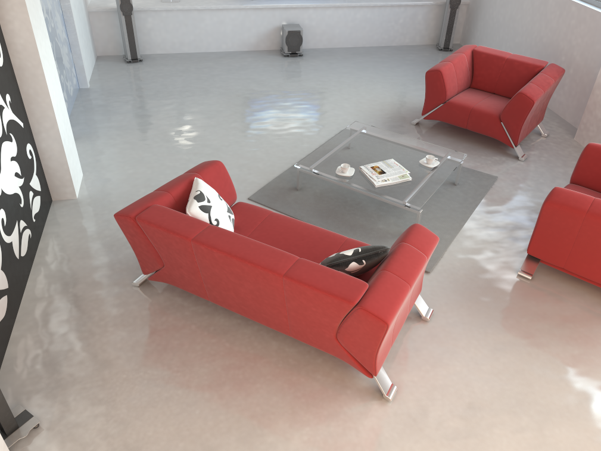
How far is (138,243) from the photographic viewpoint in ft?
10.8

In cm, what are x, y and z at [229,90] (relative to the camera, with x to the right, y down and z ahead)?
(-88, -168, 657)

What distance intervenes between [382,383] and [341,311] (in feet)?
2.03

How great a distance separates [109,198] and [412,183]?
259 centimetres

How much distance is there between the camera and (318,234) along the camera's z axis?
3.59 m

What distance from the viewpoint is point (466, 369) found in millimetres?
3203

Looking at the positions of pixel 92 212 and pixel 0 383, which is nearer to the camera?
pixel 0 383

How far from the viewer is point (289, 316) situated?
2.98 m

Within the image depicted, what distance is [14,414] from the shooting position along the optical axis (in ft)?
9.25

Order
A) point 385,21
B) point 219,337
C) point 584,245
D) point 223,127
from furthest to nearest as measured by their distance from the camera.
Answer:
point 385,21 → point 223,127 → point 584,245 → point 219,337

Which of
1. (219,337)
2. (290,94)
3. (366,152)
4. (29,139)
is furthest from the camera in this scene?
(290,94)

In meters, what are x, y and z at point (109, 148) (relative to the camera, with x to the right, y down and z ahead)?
(-1.91, -0.77, 5.29)

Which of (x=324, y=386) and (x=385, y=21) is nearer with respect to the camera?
(x=324, y=386)

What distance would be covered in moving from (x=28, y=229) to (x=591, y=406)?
3.86 m

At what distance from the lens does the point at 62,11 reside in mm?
5946

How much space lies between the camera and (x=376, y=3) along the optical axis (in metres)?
7.72

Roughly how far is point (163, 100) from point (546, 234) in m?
4.48

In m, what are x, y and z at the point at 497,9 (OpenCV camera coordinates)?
(2.72, -2.99, 7.31)

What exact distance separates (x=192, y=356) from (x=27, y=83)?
2.40 metres

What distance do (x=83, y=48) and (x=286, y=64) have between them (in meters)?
2.62

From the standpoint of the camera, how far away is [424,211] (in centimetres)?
454

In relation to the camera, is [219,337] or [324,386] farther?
[219,337]

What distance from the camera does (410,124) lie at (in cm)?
595
